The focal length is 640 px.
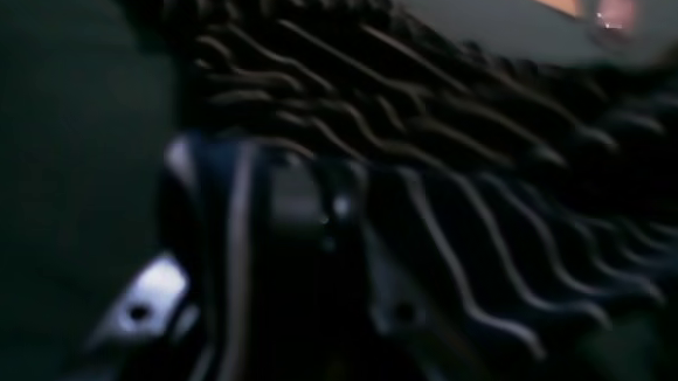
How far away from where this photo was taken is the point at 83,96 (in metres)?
0.410

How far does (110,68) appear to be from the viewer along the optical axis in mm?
438

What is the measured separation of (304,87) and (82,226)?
0.176m

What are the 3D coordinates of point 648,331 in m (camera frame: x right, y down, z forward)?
(0.228, 0.106, 0.480)

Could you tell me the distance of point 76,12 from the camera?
0.461 m

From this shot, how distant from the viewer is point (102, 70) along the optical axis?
433 mm

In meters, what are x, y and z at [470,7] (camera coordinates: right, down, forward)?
(0.131, -0.183, 0.689)

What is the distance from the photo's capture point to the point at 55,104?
39.6cm

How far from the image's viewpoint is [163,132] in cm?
41.9

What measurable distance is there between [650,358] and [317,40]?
33.4 centimetres

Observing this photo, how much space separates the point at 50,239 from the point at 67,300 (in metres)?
0.040

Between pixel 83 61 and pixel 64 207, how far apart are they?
0.127 m

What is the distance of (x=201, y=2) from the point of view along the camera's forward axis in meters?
0.474

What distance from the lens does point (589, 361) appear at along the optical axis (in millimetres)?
435

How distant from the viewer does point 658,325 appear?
49.1 centimetres

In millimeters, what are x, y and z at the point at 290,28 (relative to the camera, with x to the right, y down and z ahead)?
(-38, -118, 488)
